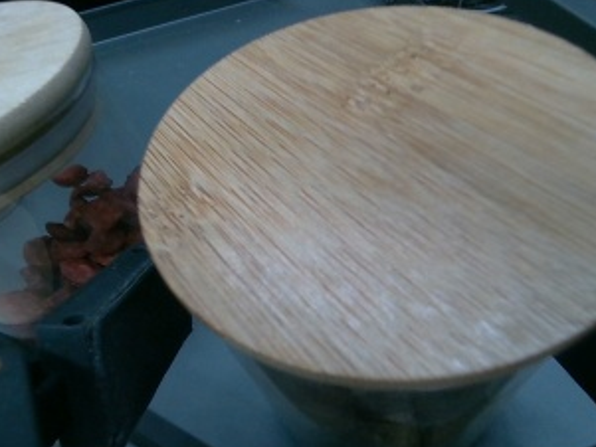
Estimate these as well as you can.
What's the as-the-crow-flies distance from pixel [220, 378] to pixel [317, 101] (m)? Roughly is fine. 0.10
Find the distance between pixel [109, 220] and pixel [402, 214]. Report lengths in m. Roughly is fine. 0.09
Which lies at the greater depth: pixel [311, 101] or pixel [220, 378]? pixel [220, 378]
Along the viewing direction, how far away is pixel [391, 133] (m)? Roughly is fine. 0.06
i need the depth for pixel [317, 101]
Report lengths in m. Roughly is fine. 0.07
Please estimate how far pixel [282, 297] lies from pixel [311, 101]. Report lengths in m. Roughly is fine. 0.03
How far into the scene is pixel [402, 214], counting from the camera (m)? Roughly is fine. 0.05
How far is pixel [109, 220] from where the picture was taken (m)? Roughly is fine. 0.11
